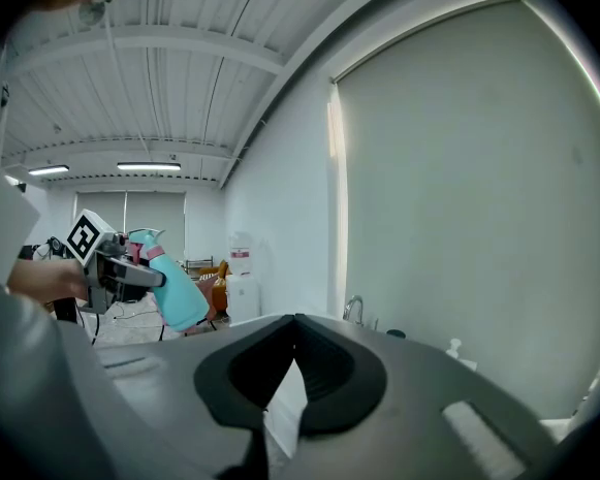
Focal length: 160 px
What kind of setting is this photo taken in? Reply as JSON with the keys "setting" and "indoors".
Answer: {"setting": "large room with white walls and a white beamed ceiling", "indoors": true}
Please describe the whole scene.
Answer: A wide-angle view shows a bright room with white walls, a beamed white ceiling and strip lights. On the left, a hand-held gripper with a black and white marker holds a light blue spray bottle. Black gripper jaws are in the foreground, and a large grey-green blind covers much of the right side.
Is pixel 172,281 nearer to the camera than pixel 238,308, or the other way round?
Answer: pixel 172,281
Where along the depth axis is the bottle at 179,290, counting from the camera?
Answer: 0.20 meters
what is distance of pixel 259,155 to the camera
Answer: 1.78 meters
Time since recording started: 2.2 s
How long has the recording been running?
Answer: The recording has been running for 2.2 seconds.
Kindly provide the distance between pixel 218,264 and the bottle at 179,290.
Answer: 4.49 meters
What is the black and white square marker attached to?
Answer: The marker is on a white block attached to the gripper on the left.
